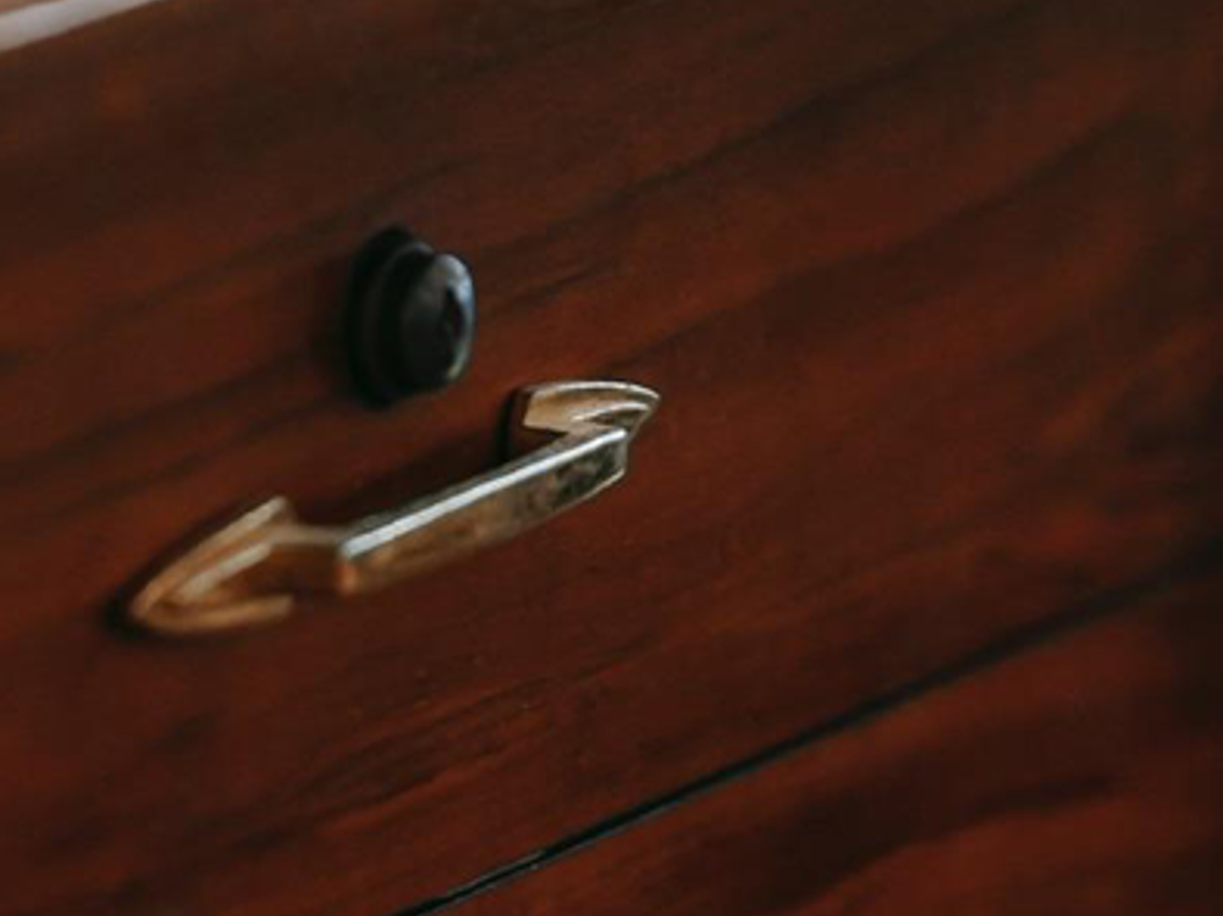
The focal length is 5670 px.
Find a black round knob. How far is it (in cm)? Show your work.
Pixel: (408, 318)
Edge pixels: (398, 402), (414, 237)
Span in the image = √((414 - 398)² + (402 - 237)²) = 166 px
Real span ≈ 2.7 cm
Depth = focal length × real span / span in the image = 5670 × 2.7 / 166 = 92.2 cm
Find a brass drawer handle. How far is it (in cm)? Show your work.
Pixel: (408, 532)
Edge pixels: (128, 619), (656, 408)
Span in the image = √((656 - 128)² + (619 - 408)²) = 569 px
Real span ≈ 9.3 cm
Depth = focal length × real span / span in the image = 5670 × 9.3 / 569 = 92.7 cm
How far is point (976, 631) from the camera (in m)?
1.093
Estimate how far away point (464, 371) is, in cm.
95.7
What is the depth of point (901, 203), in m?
1.045
